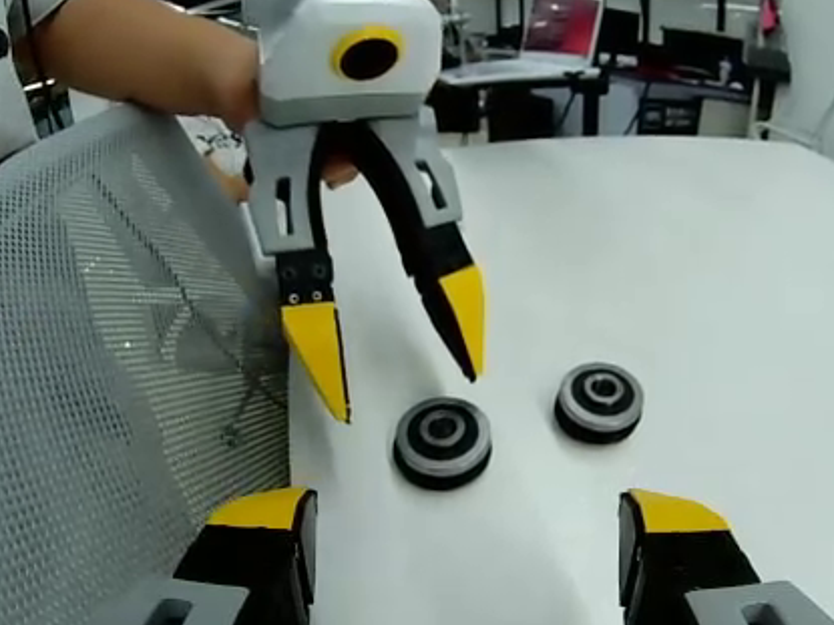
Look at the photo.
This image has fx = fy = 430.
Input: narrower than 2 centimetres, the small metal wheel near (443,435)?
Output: No
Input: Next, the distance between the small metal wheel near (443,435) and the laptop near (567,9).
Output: ~78.9 centimetres
